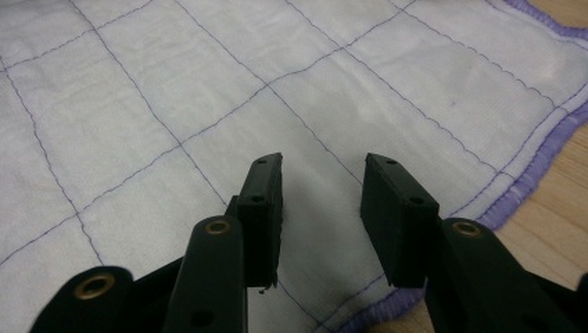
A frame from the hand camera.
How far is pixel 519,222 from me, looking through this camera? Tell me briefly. It's roughly 10.8 cm from the lens.
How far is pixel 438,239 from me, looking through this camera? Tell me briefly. It's roughly 6.7 cm from the lens.
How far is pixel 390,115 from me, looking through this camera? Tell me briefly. It's roughly 13.1 cm from the lens.
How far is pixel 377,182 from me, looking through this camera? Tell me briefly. It's roughly 8.5 cm from the lens.
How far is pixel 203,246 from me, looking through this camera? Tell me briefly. It's roughly 6.2 cm from the lens.
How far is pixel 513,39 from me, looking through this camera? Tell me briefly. It's roughly 14.9 cm from the lens.
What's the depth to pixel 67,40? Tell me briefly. 16.2 cm.
